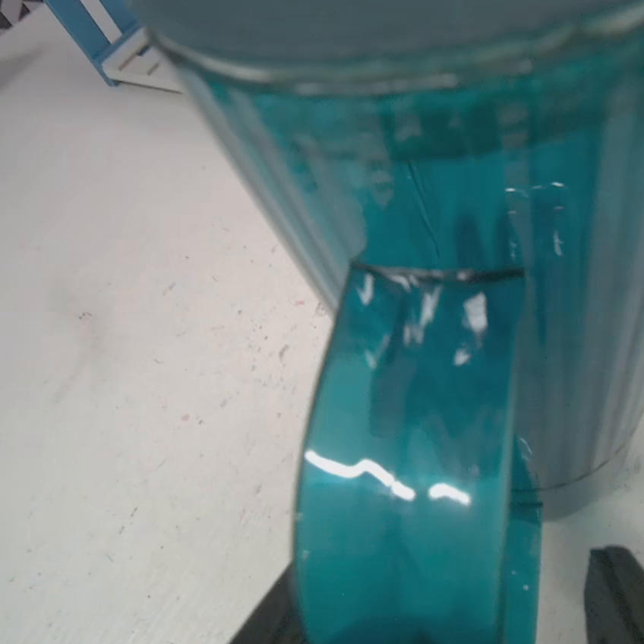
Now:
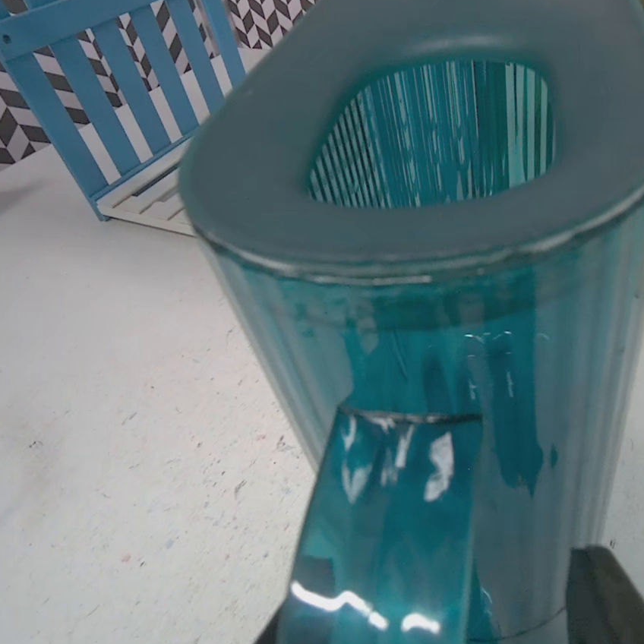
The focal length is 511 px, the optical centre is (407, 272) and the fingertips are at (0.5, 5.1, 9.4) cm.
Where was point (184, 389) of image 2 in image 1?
[219, 258]
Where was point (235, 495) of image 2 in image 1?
[280, 358]
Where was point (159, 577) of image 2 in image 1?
[218, 433]
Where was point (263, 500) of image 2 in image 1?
[308, 362]
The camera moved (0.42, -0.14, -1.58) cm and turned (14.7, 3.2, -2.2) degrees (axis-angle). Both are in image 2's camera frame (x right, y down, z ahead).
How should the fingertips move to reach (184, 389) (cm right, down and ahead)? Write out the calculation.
Match in image 1: (219, 258)
Lens distortion: small
Corrected for the turn = (219, 258) rotated by (-14.7, -3.2, 2.2) degrees = (179, 384)
Disparity in x = 179 - 184 = -5 px, too small to triangulate
Depth by eye: about 28.0 cm
Right of the camera: about -12.3 cm
Down from the camera: about 6.0 cm
Offset = (right, down, depth) - fingertips = (-12.3, 6.0, 28.0) - (0.5, 5.1, 9.4) = (-12.8, 0.9, 18.6) cm
Between the fingers? no
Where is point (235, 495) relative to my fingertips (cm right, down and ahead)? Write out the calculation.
Match in image 1: (280, 358)
Lens distortion: small
Corrected for the turn = (280, 358) rotated by (-14.7, -3.2, 2.2) degrees = (231, 499)
Disparity in x = 231 - 235 = -4 px, too small to triangulate
Depth by eye: about 23.1 cm
Right of the camera: about -7.8 cm
Down from the camera: about 9.4 cm
Offset = (right, down, depth) - fingertips = (-7.8, 9.4, 23.1) - (0.5, 5.1, 9.4) = (-8.3, 4.3, 13.7) cm
Between the fingers? no
